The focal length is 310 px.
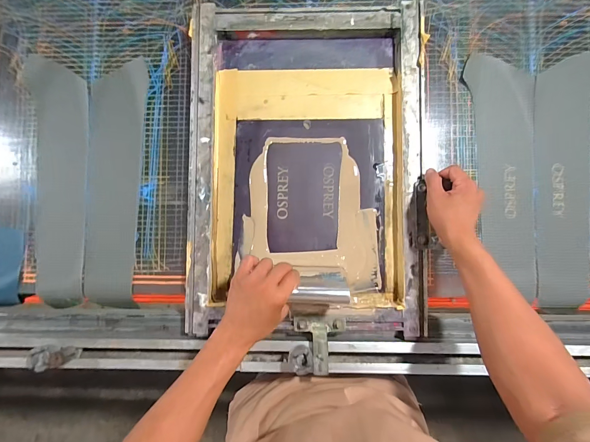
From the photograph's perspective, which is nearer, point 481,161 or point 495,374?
point 495,374

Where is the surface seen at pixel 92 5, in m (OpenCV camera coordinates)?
(-0.378, -0.403, 0.587)

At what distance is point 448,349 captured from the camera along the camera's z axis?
0.488m

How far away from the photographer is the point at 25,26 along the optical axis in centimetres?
58.9

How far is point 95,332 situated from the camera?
1.765 feet

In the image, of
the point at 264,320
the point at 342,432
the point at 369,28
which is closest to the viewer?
the point at 342,432

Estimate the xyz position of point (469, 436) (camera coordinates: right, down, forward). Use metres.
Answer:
(0.718, 0.886, 1.242)

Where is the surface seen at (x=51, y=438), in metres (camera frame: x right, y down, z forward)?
(-1.037, 0.930, 1.309)

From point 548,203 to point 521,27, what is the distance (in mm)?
316

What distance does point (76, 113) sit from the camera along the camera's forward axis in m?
0.573

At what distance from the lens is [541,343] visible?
32.5 centimetres

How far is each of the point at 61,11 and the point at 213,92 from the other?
34.4cm

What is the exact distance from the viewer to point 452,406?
1.299 metres

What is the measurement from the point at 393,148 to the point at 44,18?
2.281ft

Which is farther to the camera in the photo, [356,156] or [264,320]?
[356,156]

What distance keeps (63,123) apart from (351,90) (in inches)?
20.81

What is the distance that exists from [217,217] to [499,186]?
0.501 m

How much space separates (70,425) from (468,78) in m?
1.867

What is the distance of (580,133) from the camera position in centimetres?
53.7

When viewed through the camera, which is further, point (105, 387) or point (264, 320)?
point (105, 387)

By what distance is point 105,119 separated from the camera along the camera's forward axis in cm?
57.2

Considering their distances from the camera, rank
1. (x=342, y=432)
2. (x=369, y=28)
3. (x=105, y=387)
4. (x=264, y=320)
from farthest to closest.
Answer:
(x=105, y=387), (x=369, y=28), (x=264, y=320), (x=342, y=432)

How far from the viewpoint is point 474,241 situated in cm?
40.9
